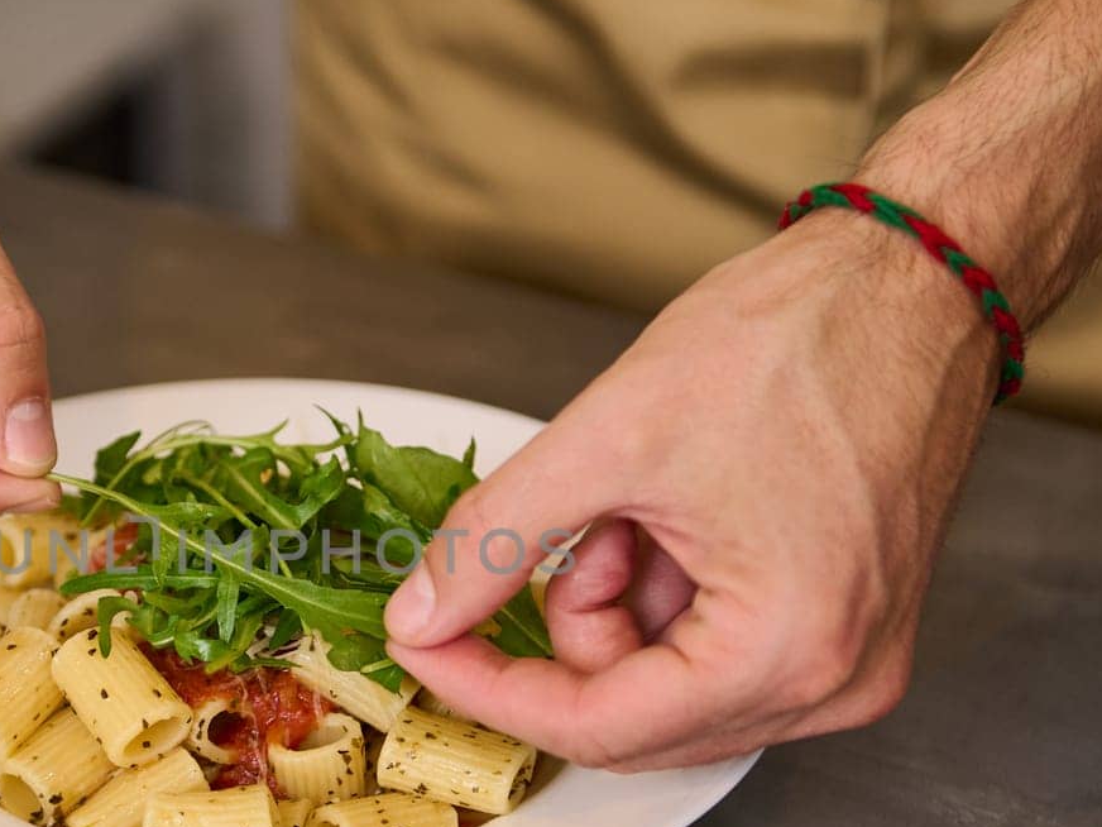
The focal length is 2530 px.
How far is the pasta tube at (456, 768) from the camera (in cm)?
55.0
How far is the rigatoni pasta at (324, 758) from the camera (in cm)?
56.8
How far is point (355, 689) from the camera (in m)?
0.574
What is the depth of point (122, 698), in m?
0.560
